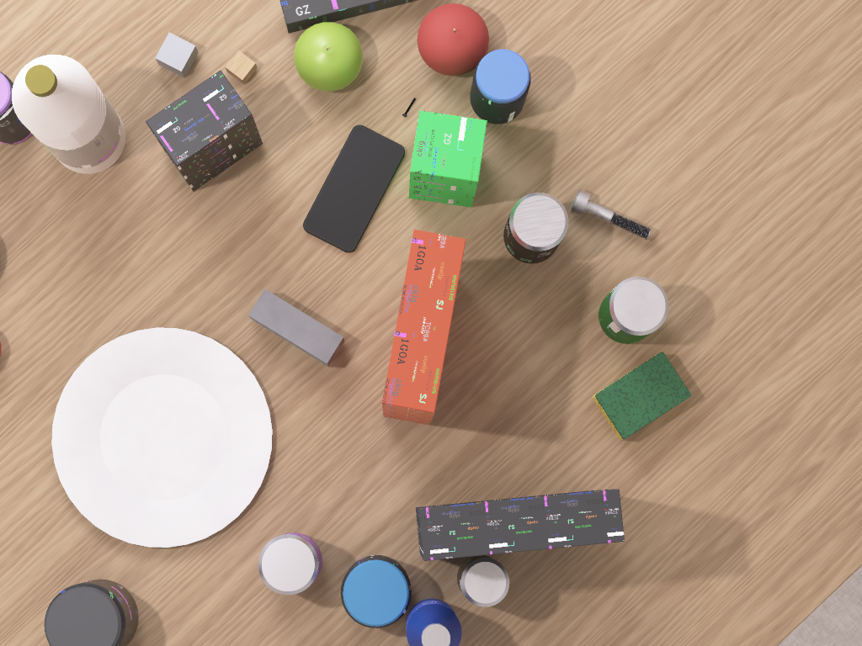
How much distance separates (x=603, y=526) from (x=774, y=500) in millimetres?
371

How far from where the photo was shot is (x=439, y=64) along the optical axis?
2.225 m

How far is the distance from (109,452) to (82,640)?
243 mm

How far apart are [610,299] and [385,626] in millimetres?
441

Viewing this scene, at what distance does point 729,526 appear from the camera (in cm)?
224.0

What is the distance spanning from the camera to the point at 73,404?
87.62 inches

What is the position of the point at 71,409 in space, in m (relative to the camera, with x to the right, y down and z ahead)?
(-0.415, 0.099, 2.225)

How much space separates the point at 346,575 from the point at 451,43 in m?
0.616

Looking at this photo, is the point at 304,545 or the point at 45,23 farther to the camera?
the point at 45,23

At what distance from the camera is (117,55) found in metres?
2.277

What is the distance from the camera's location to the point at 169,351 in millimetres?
2235

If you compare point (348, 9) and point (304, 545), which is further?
point (348, 9)

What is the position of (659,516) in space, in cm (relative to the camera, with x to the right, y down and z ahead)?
(26.5, 22.5, 223.9)

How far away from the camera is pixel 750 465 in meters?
2.247

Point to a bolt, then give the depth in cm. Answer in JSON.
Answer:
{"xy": [606, 214], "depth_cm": 224.8}

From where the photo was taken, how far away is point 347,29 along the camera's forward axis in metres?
2.229

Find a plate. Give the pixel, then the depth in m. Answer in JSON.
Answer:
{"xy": [162, 437], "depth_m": 2.232}

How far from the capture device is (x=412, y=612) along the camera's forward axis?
6.949 ft
